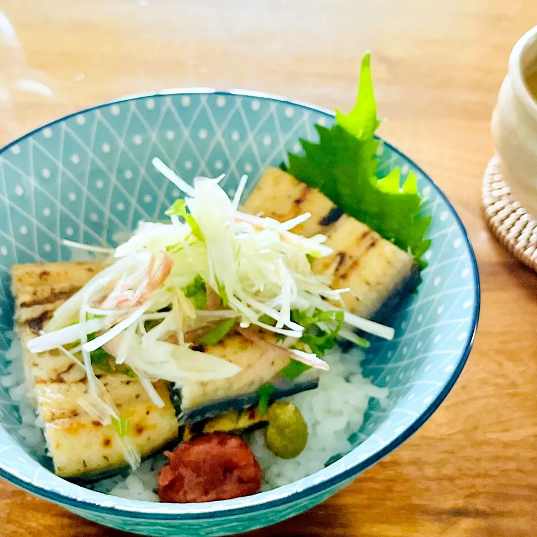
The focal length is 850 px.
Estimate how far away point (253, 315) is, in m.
0.235
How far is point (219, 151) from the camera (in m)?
0.280
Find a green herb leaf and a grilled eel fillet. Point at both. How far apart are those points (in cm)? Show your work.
Green herb leaf: at (359, 177), depth ≈ 25.7 cm
Grilled eel fillet: at (70, 381), depth ≈ 22.8 cm
Difference in the image plane ≈ 10.0 cm
Depth difference = 25.7 - 22.8 = 2.9 cm
Straight-line distance = √(difference in the image plane² + depth difference²) = √(10.0² + 2.9²) = 10.4 cm
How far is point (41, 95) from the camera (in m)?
0.335
